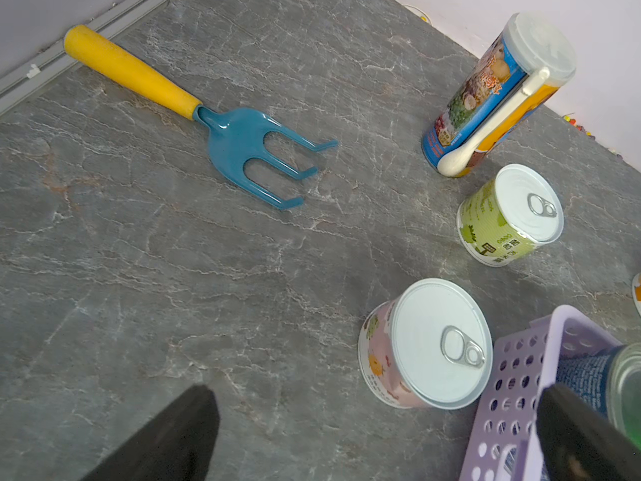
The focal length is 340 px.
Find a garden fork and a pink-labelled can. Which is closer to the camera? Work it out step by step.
Garden fork: pixel (198, 112), depth: about 27.9 cm
Pink-labelled can: pixel (428, 341), depth: about 21.9 cm
Depths: 21.9 < 27.9
Closer: pink-labelled can
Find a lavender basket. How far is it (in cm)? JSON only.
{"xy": [511, 384], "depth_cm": 25.6}
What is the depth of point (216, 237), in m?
0.255
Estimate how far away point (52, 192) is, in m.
0.229
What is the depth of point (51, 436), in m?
0.182
